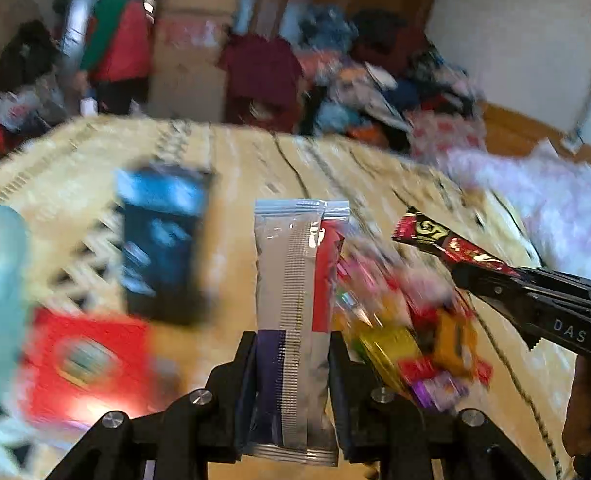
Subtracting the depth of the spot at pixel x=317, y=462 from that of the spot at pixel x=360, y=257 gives 42 centimeters.
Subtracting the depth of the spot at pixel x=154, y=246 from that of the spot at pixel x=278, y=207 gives -17 centimeters.
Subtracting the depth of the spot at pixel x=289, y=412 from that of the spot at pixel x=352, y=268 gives 38 centimeters.
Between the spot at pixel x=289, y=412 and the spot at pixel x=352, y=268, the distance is 39 centimeters.
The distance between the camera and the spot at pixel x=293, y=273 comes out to 11 centimeters.
